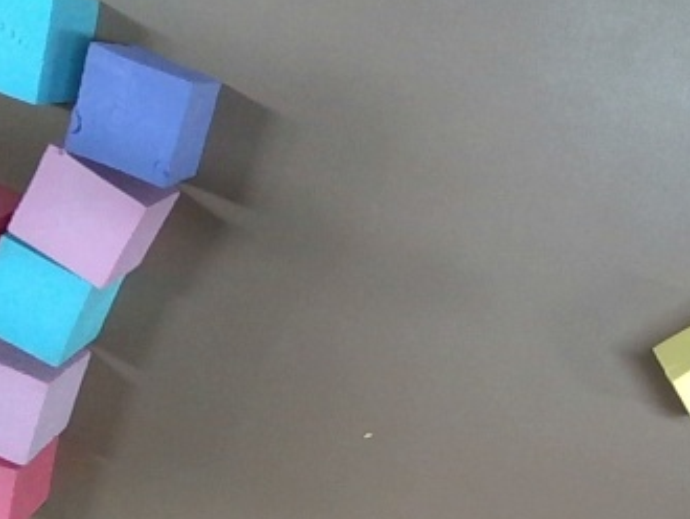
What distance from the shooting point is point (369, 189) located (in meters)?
0.525

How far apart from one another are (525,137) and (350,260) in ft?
0.452

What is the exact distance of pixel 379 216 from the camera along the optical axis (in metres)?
0.528

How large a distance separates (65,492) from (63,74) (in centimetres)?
30.0

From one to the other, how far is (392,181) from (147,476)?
27.9 cm

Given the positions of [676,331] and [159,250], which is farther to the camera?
[159,250]

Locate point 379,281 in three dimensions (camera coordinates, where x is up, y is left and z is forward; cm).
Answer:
(-1.5, -2.4, 53.8)

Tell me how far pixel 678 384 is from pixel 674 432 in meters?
0.085

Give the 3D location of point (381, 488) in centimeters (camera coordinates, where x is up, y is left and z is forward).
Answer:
(-16.5, -2.7, 57.4)

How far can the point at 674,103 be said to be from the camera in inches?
18.98

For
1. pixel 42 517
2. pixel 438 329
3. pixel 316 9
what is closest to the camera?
pixel 316 9

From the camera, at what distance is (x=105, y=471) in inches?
23.73

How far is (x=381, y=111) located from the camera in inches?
20.17

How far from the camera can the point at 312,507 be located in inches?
23.06

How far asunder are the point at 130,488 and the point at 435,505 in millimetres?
222

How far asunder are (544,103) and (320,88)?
0.452 feet

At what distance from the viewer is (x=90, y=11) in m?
0.515

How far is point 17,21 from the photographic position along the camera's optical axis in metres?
0.473

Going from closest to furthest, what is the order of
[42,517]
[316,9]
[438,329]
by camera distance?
1. [316,9]
2. [438,329]
3. [42,517]

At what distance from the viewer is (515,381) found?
539mm

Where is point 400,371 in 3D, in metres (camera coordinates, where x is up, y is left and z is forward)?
(-0.077, -0.039, 0.551)

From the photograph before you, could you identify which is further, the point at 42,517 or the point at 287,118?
the point at 42,517

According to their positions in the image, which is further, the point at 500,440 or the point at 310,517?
the point at 310,517
